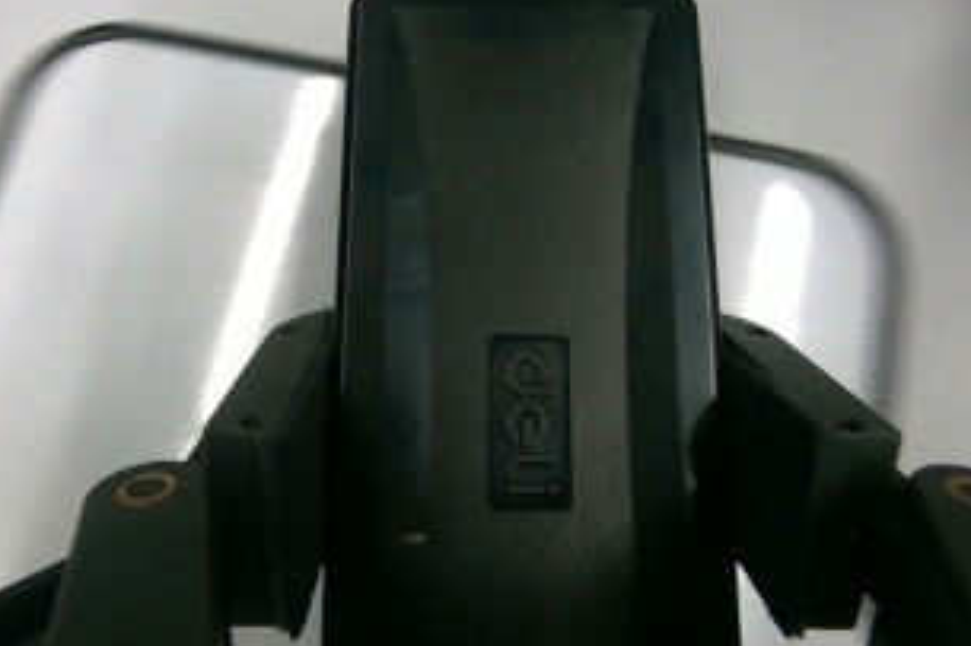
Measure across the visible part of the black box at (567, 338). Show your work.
Real span ≈ 4.2 cm
Edge pixels: (342, 338), (714, 338)
Apparent span = 714 - 342 = 372 px
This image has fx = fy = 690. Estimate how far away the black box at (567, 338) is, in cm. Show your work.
Depth = focal length · real span / apparent span = 690 · 4.2 / 372 = 7.8 cm
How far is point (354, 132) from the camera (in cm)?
8.3
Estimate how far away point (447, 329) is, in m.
0.078
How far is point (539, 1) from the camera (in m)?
0.086
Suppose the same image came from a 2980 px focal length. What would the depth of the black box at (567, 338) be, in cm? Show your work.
Depth = focal length · real span / apparent span = 2980 · 4.2 / 372 = 33.6 cm
